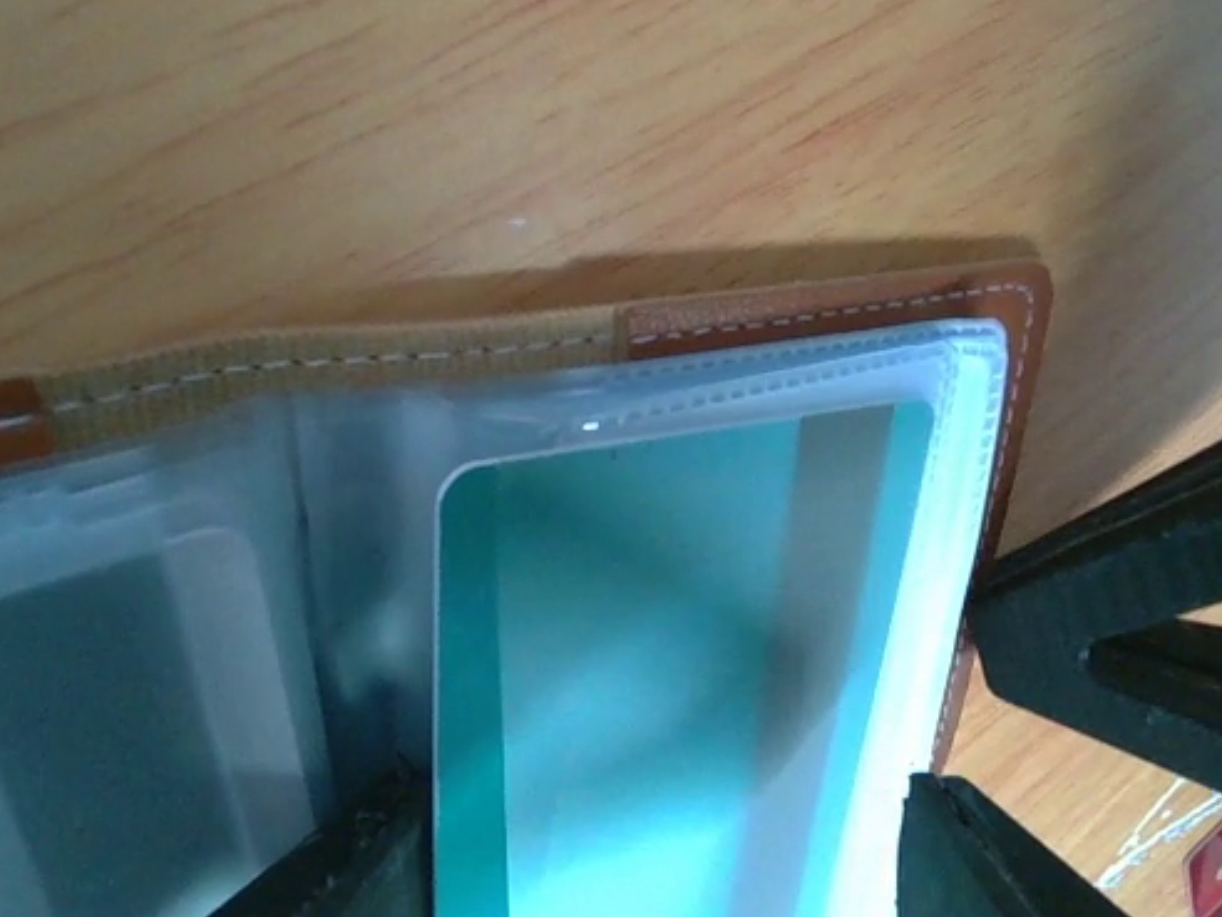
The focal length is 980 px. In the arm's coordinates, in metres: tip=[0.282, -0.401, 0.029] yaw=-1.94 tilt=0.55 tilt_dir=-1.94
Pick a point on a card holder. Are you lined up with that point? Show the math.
Card holder: at (644, 565)
Where the gripper would land: (613, 751)
Offset right in the picture: about 0.003 m
Offset up in the picture: about 0.022 m
Picture right, in the arm's axes = (cos(yaw), sin(yaw)) = (cos(-1.94), sin(-1.94)) = (-0.361, -0.933)
Picture up, in the arm's axes = (-sin(yaw), cos(yaw)) = (0.933, -0.361)
Move = offset right * picture right + offset up * picture up = 0.003 * (-0.361, -0.933) + 0.022 * (0.933, -0.361) = (0.019, -0.011) m
New position = tip + move = (0.282, -0.401) + (0.019, -0.011) = (0.301, -0.412) m
Length of the move = sqrt(0.019^2 + (-0.011)^2) = 0.022 m
Lined up (within 0.02 m)? 0.022 >= 0.02, so no
